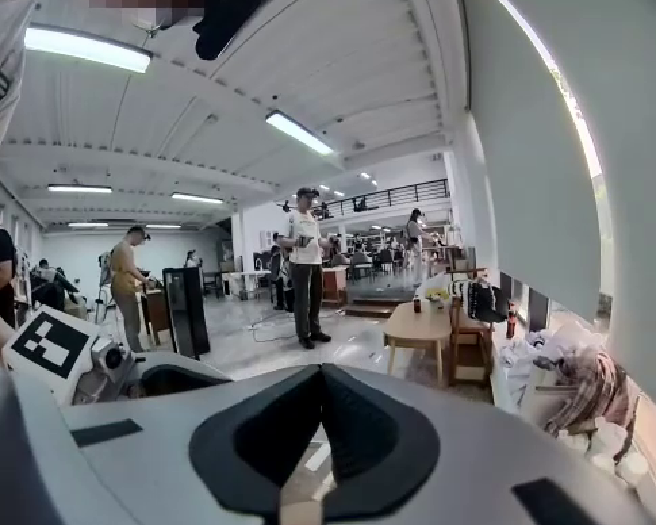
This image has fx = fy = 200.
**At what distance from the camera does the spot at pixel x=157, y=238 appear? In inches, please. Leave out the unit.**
178.1

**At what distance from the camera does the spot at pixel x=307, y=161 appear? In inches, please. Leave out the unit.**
145.8

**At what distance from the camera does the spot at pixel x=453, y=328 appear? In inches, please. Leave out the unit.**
50.3

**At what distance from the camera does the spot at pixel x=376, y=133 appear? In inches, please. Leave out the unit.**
112.8

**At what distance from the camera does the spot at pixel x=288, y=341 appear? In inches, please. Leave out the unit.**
97.7

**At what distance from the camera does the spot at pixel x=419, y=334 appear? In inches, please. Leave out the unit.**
50.1

